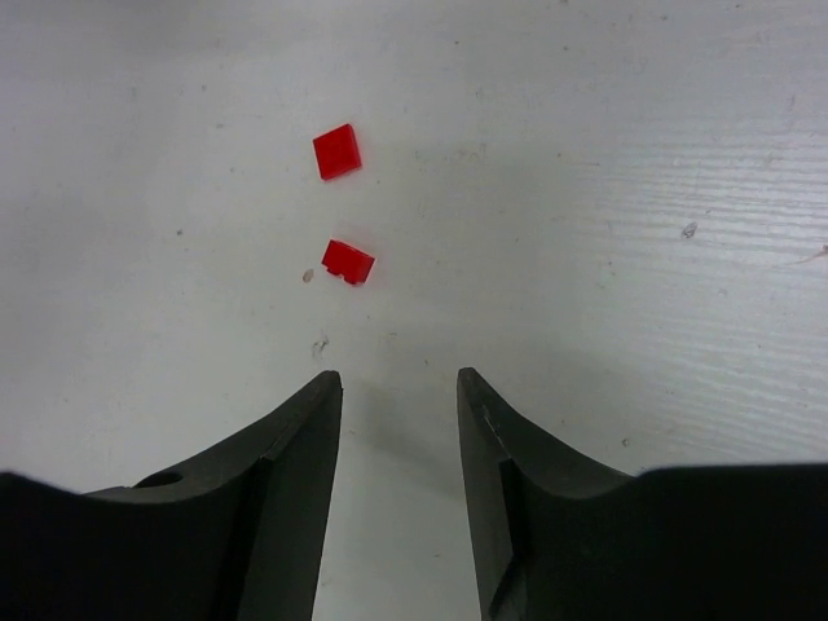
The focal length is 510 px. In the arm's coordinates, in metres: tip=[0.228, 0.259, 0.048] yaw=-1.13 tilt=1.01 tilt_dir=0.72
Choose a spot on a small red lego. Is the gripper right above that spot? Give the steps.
Small red lego: at (346, 261)
Going straight down, the gripper lands at: (435, 376)
Gap right in the picture ≈ -0.031 m
Gap up in the picture ≈ 0.040 m
Picture right, in the arm's axes = (cos(yaw), sin(yaw)) = (cos(-1.13), sin(-1.13)) = (0.427, -0.904)
Picture up, in the arm's axes = (-sin(yaw), cos(yaw)) = (0.904, 0.427)
Move = gap right * picture right + gap up * picture up = -0.031 * (0.427, -0.904) + 0.040 * (0.904, 0.427) = (0.023, 0.045) m
Target = tip + move = (0.228, 0.259) + (0.023, 0.045) = (0.251, 0.304) m
Length of the move = sqrt(0.023^2 + 0.045^2) = 0.051 m
Lined up (within 0.02 m)? 0.051 >= 0.02, so no
